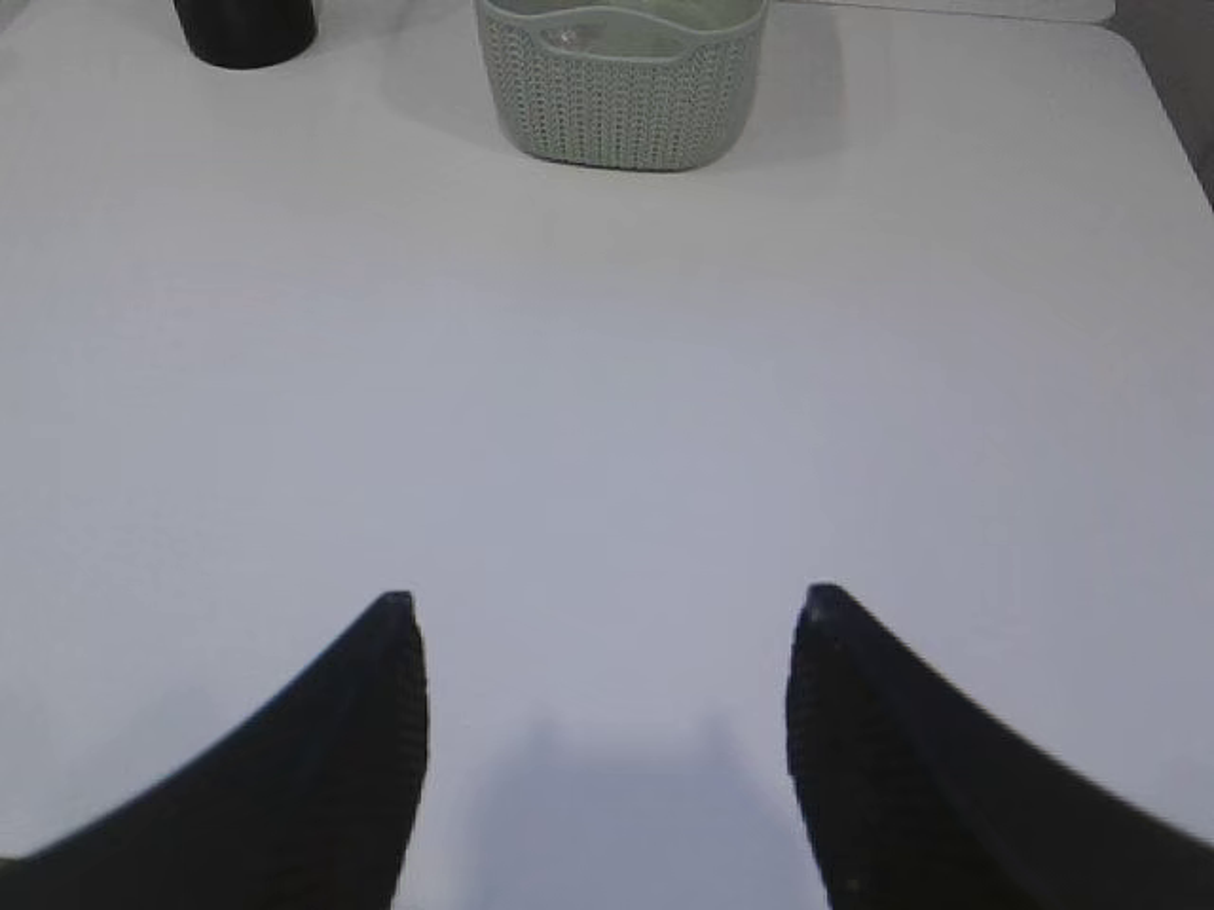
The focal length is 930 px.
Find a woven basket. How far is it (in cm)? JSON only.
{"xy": [619, 29], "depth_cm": 44.8}
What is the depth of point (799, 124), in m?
0.556
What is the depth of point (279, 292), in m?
0.460
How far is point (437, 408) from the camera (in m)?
0.418
